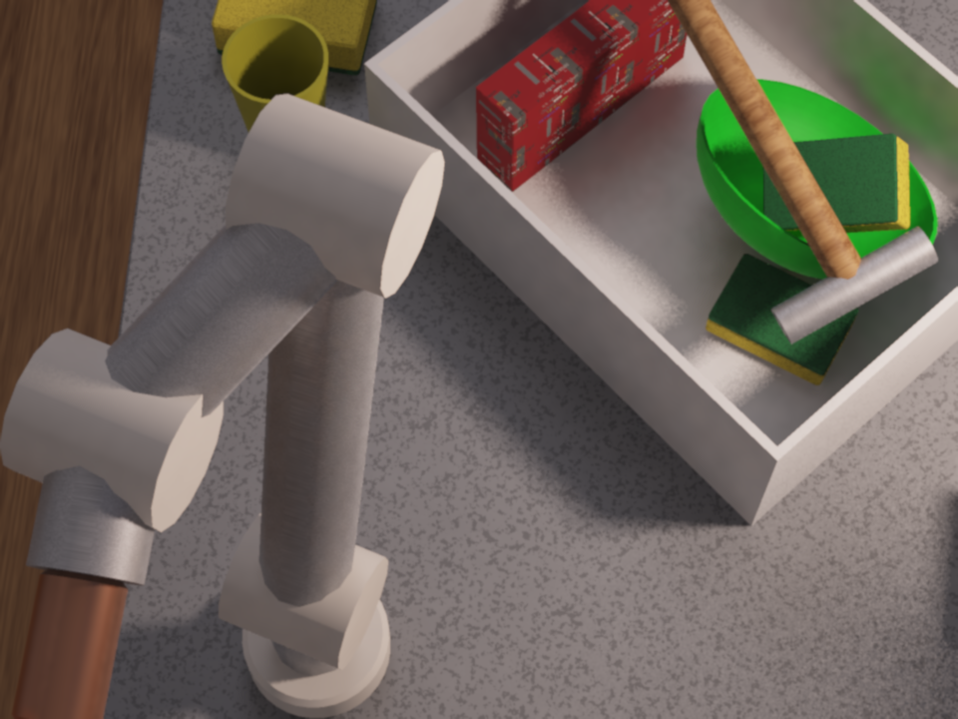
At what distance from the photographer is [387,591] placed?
1279 millimetres

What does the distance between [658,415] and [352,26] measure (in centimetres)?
38.2

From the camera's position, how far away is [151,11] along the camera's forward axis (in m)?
2.485

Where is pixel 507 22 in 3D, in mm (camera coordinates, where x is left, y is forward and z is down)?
(-21, 1413, -252)

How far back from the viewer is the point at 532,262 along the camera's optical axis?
130.7 cm

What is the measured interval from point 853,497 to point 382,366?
343 millimetres

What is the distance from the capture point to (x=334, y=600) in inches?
43.58

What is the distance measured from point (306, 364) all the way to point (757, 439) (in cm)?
37.0

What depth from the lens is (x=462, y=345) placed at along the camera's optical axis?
53.46 inches

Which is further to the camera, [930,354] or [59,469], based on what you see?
[930,354]

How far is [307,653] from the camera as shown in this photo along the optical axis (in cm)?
112.7

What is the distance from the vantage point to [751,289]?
53.07 inches

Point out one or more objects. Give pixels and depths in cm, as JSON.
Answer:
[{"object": "box", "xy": [572, 83], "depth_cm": 134.5}, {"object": "sponge", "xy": [852, 183], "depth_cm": 129.6}]

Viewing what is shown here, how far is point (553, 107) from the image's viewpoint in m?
1.351

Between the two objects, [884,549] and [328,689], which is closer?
[328,689]

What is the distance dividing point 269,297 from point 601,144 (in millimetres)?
604

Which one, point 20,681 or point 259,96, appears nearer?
point 20,681

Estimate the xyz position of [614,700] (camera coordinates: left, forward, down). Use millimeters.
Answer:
(-89, 1249, 225)
